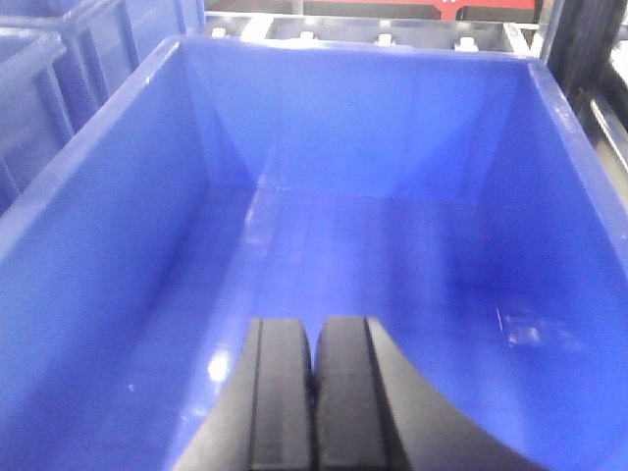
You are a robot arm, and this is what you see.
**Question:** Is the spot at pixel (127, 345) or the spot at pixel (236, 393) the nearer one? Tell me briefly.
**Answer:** The spot at pixel (236, 393), by the look of it.

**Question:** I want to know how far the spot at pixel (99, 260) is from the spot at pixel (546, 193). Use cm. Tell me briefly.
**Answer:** Best guess: 32.5 centimeters.

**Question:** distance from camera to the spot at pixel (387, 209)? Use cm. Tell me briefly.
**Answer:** About 52.6 centimeters.

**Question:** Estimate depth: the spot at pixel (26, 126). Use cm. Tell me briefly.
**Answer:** Looks like 44.7 centimeters.

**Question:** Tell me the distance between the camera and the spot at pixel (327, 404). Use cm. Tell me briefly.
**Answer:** 8.6 centimeters, roughly.

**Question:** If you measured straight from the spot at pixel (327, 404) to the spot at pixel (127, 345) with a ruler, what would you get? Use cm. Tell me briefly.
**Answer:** Looks like 33.9 centimeters.

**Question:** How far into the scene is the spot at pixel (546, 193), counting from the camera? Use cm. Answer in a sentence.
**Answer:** It's about 36.3 centimeters away.

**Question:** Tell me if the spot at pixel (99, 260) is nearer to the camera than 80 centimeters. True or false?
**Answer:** True.

